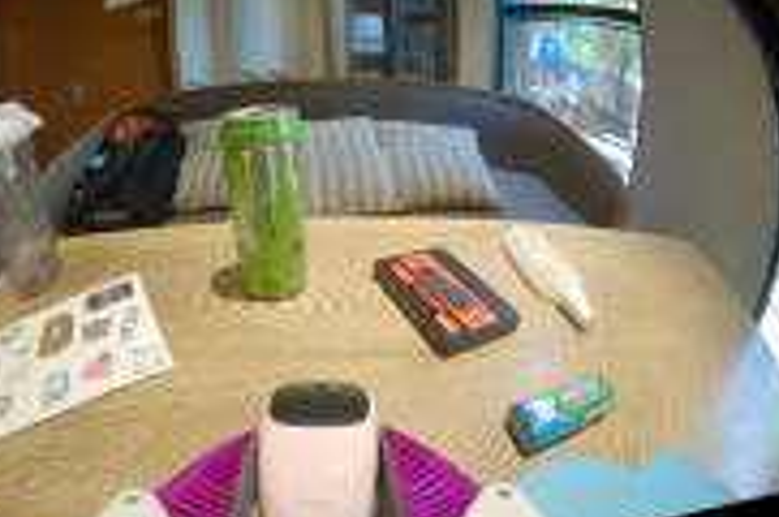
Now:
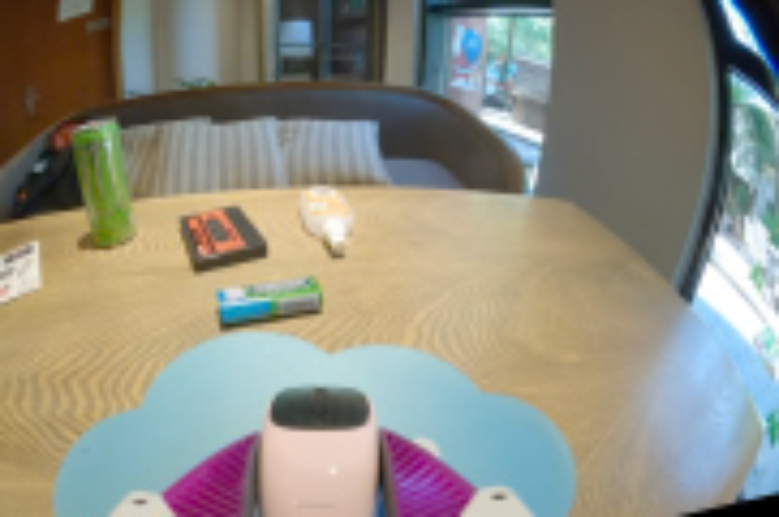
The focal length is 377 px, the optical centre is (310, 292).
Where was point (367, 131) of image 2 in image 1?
[470, 139]
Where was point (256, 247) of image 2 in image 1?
[509, 320]
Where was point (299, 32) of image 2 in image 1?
[370, 26]
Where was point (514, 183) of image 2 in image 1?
[620, 209]
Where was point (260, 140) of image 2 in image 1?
[359, 141]
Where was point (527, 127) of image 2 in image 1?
[613, 141]
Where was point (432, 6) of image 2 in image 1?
[507, 8]
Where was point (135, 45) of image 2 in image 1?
[193, 34]
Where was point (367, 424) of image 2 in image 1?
moved
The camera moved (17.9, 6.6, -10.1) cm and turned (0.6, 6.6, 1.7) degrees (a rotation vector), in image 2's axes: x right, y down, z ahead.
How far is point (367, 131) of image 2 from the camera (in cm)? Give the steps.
Same point in image 1: (470, 139)
Lens distortion: too large to triangulate
Depth ~ 125.3 cm
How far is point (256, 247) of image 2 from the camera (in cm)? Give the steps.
Same point in image 1: (509, 320)
Lens distortion: too large to triangulate
Depth ~ 37.9 cm
